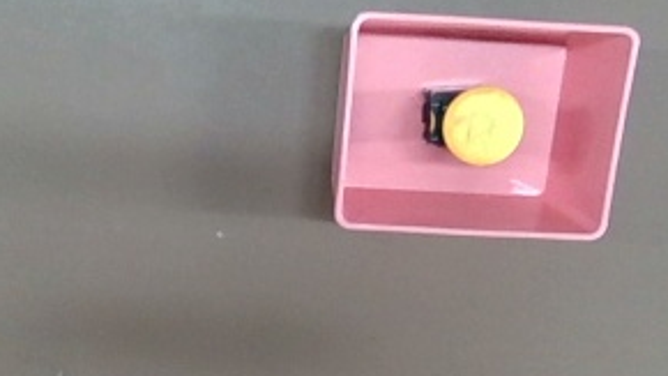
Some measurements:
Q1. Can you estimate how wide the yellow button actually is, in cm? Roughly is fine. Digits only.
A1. 4

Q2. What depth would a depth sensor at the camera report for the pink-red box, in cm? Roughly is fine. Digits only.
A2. 51

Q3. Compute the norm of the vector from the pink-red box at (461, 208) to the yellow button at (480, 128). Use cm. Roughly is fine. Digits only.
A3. 7

